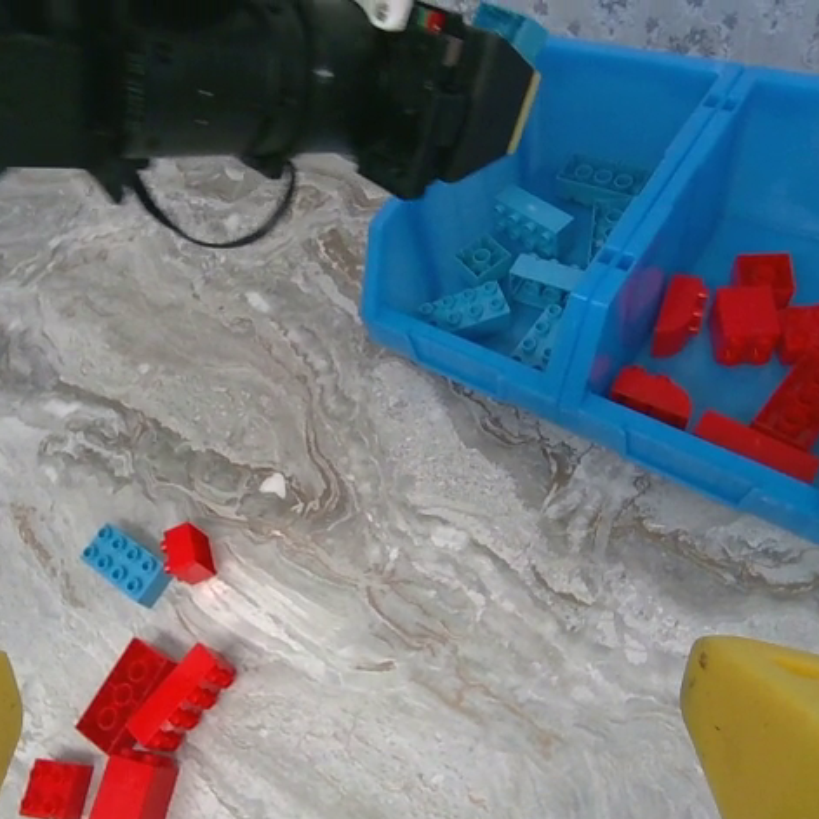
**Fingers open to 8cm. Is the small red brick located at (188,550) narrow enough for them?**
Yep

**Which 3D move takes the loose light blue brick located at (127,564) to the small red brick located at (188,550), stated as camera left/right, up/down and forward/back distances? In centimeters, please.**
Right 4.8cm, up 1.4cm and back 2.1cm

